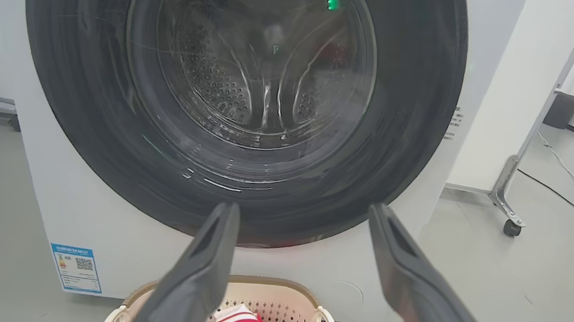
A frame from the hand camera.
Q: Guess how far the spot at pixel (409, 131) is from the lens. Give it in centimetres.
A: 35.3 cm
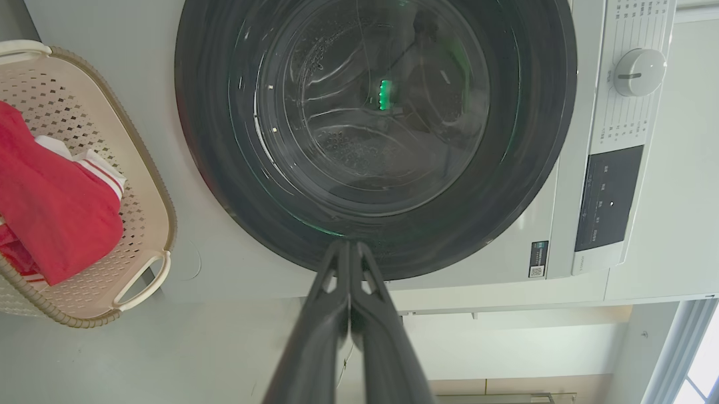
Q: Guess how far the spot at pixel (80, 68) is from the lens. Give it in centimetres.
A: 33.7 cm
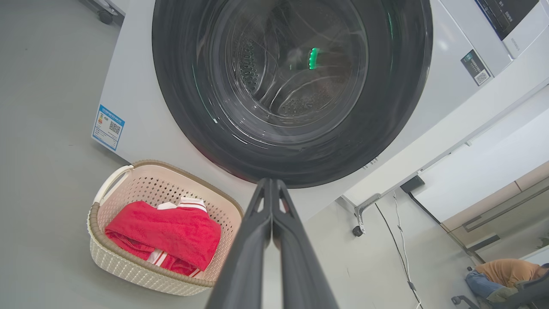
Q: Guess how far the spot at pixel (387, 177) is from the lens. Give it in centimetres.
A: 104.4 cm
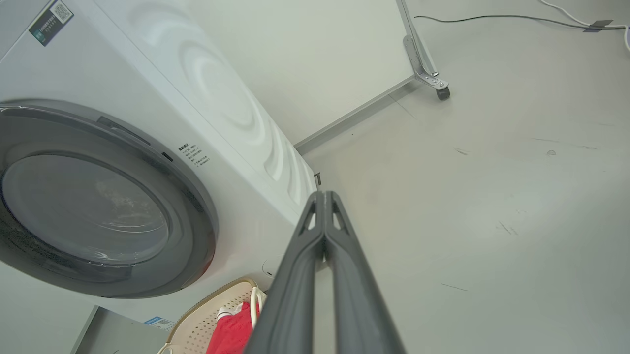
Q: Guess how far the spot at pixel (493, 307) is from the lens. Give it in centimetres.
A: 38.7 cm
